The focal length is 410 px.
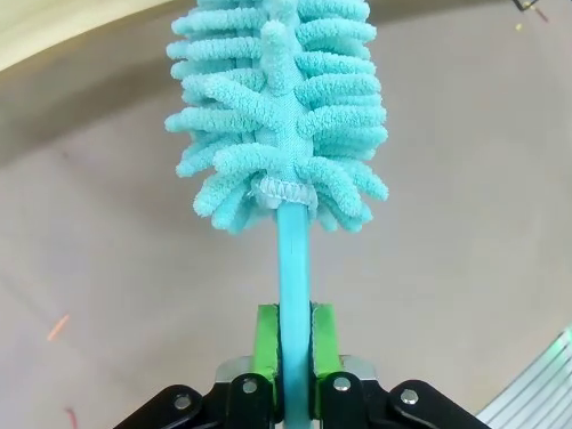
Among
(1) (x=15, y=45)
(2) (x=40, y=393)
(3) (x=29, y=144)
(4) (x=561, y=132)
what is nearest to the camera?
(1) (x=15, y=45)

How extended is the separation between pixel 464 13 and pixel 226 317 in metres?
0.503

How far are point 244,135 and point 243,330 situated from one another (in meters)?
0.269

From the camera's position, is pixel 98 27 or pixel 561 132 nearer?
pixel 98 27

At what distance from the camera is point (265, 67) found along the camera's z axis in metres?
0.119

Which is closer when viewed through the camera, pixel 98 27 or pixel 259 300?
pixel 98 27

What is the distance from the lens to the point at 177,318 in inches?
13.68

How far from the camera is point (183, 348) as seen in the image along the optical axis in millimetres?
344

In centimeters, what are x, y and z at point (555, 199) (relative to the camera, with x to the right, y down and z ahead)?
(36.5, -2.3, 48.0)

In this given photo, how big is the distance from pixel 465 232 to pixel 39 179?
1.449 ft

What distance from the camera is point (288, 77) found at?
0.392 feet

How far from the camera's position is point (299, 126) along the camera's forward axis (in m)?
0.122

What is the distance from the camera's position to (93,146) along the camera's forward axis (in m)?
0.355

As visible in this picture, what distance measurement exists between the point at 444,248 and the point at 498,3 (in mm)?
410

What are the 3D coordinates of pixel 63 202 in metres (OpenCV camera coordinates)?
(-0.202, -0.012, 0.340)

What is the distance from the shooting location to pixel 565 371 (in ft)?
1.966

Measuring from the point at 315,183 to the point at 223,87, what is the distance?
0.131 feet

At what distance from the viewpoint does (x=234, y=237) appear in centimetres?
37.2

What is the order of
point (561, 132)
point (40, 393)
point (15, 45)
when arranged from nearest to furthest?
point (15, 45), point (40, 393), point (561, 132)

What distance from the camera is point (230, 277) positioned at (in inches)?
14.37

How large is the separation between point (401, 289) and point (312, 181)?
1.018 ft

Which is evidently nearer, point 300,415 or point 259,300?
point 300,415

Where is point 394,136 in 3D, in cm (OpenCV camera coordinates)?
(11.6, -8.4, 43.0)
